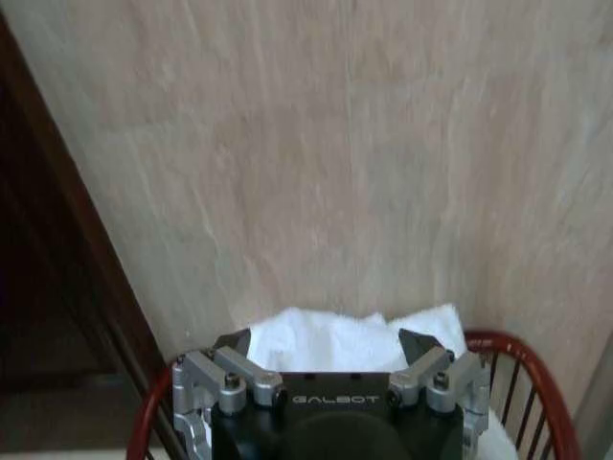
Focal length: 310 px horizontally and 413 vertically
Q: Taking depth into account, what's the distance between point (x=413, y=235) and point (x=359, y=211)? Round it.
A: Estimated: 0.05 m.
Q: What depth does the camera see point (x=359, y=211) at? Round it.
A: Estimated at 0.28 m.
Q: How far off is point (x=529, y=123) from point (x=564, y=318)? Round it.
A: My estimate is 0.17 m.
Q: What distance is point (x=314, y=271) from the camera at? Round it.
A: Point (x=314, y=271) sits about 0.31 m away.
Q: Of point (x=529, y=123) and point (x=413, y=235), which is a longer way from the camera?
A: Point (x=413, y=235) is the more distant one.
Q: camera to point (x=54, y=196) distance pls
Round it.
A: The depth is 0.27 m.
